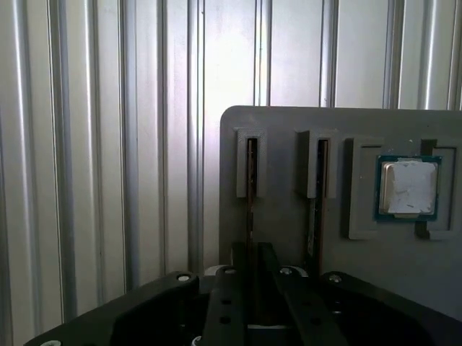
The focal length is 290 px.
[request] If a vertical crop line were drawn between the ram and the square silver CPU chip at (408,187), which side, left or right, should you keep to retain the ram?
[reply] left
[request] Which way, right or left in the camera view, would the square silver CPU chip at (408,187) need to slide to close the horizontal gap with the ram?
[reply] left
